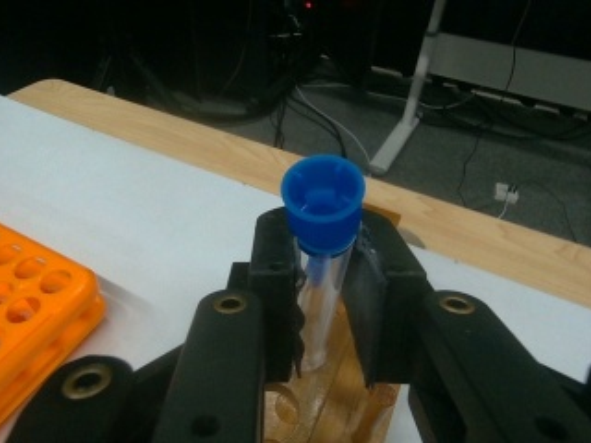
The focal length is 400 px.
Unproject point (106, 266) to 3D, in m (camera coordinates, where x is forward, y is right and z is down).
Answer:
(0.305, -0.147, 0.035)

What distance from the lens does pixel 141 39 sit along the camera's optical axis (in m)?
1.433

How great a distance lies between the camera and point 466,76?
1.493 meters

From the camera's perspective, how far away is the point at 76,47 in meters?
1.359

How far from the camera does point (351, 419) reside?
220 mm

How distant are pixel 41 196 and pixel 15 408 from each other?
202 millimetres

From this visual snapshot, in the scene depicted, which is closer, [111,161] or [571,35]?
[111,161]

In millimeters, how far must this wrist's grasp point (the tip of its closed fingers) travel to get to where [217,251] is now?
220

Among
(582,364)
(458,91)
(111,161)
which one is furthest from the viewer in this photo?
(458,91)

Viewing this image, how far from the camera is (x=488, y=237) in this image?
382 millimetres

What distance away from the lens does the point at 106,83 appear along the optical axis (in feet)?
4.672

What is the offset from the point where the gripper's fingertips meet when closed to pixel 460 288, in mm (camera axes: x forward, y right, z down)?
(197, 121, 45)

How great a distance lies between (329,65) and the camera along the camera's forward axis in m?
2.075

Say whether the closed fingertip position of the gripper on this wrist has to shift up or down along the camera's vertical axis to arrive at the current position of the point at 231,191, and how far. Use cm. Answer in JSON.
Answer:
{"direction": "up", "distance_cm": 3.5}

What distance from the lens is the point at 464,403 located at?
0.053m

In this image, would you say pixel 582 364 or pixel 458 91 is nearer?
pixel 582 364

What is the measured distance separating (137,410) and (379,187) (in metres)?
0.391

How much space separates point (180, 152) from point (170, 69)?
1.210 meters

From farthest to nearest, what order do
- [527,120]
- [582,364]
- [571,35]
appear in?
[527,120] > [571,35] > [582,364]

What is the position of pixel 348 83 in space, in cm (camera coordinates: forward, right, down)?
(198.2, 25.7, -67.8)

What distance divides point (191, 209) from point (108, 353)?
0.144 meters

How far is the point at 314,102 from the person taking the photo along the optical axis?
1852 millimetres

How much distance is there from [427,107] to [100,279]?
69.22 inches

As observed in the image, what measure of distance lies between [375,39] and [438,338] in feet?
5.225

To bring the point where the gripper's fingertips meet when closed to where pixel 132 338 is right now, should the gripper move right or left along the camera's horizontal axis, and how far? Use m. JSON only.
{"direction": "left", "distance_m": 0.113}

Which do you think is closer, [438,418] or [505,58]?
[438,418]

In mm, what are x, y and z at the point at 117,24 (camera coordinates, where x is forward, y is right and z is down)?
(1358, -618, -682)
